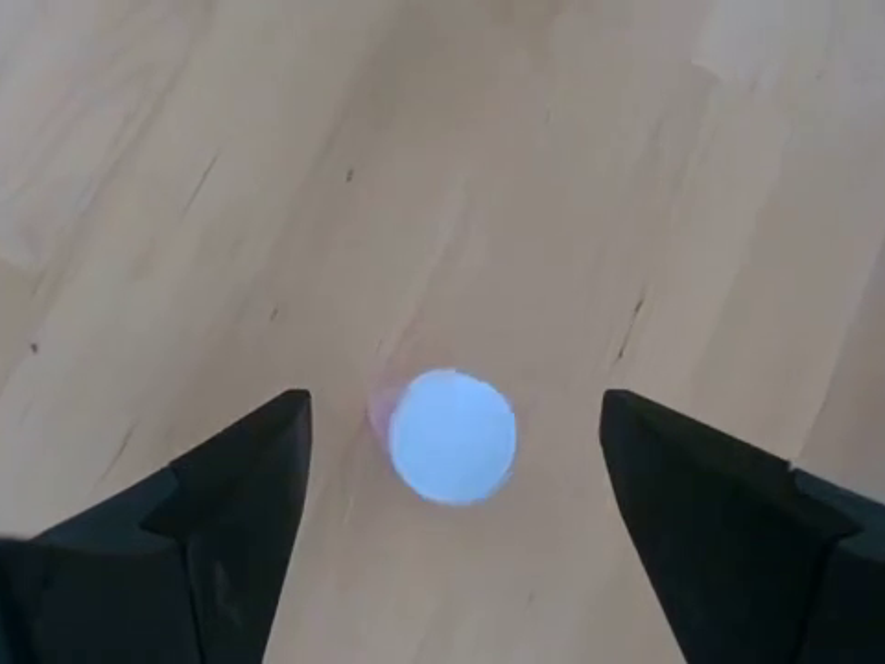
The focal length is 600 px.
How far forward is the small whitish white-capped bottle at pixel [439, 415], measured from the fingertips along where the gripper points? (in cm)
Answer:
About 1.2 centimeters, forward only.
